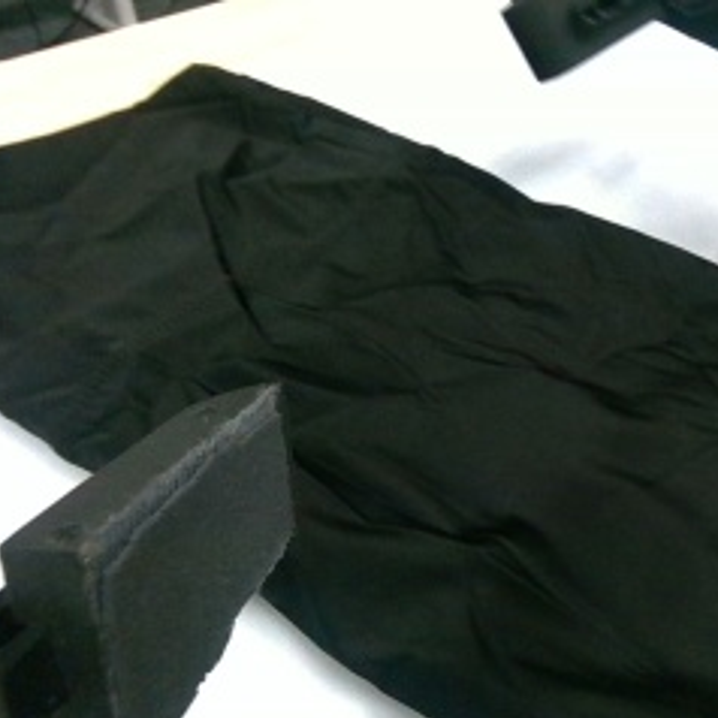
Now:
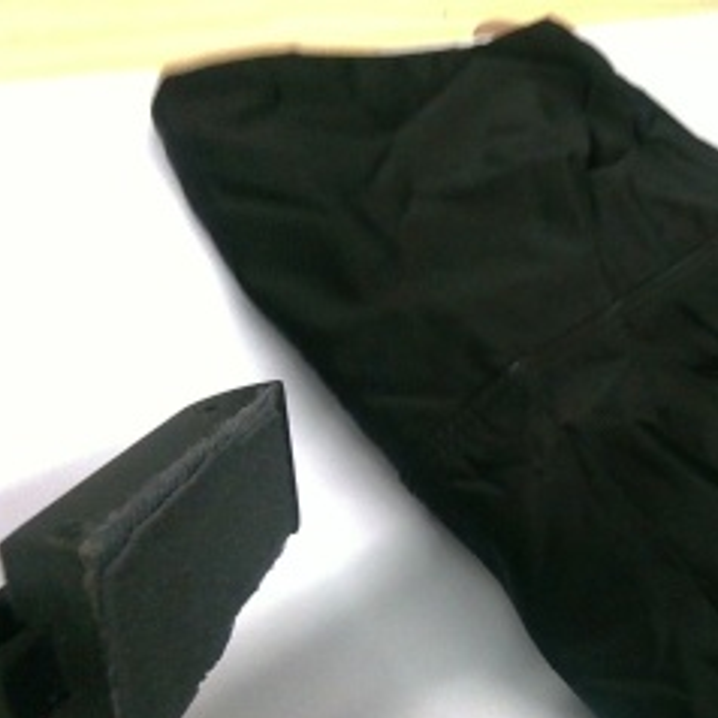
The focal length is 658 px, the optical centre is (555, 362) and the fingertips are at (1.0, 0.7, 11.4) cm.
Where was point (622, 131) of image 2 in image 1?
[283, 138]
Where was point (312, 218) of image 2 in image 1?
out of view
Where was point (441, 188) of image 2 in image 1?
[104, 231]
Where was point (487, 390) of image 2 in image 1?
[98, 369]
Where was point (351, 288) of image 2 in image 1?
[8, 329]
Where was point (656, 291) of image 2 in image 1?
[298, 258]
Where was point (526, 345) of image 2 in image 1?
[133, 327]
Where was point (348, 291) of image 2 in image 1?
[7, 332]
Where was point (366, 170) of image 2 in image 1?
[33, 236]
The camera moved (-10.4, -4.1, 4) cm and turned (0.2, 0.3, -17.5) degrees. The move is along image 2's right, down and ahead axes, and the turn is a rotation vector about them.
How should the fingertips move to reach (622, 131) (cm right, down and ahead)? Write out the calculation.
Match in image 1: (283, 138)
Lens distortion: small
Corrected for the turn = (283, 138) rotated by (-0.2, -0.3, 17.5) degrees = (359, 68)
Shift in x = 359 − 622 = -263 px
Pixels from centre = 359 − 555 = -196 px
Depth = (focal length × move right − pixels from centre × move ahead) ÷ shift = (658 × (-10.4) − (-196) × 4) ÷ (-263) = (-6843.2 − (-784)) ÷ (-263) = -6059.2 ÷ (-263) = 23.0 cm
Right of the camera = (x − centre x) × depth ÷ focal length = (622 − 555) × 23.0 ÷ 658 = 2.3 cm
Down from the camera = (y − centre y) × depth ÷ focal length = (131 − 362) × 23.0 ÷ 658 = -8.1 cm
From the fingertips = (right, down, depth) − fingertips = (2.3, -8.1, 23.0) − (1.0, 0.7, 11.4) = (1.3, -8.8, 11.6) cm
If I closed now, would that point be between the fingertips? no
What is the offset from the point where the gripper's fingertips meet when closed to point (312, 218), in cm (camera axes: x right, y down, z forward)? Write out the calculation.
Match in image 1: out of view, so can't triangulate
Depth ≈ 15.8 cm
Right of the camera = (x − centre x) × depth ÷ focal length = (312 − 555) × 15.8 ÷ 658 = -5.8 cm
Down from the camera = (y − centre y) × depth ÷ focal length = (218 − 362) × 15.8 ÷ 658 = -3.5 cm
From the fingertips = (right, down, depth) − fingertips = (-5.8, -3.5, 15.8) − (1.0, 0.7, 11.4) = (-6.8, -4.2, 4.4) cm
If I closed now, would that point be between the fingertips? no
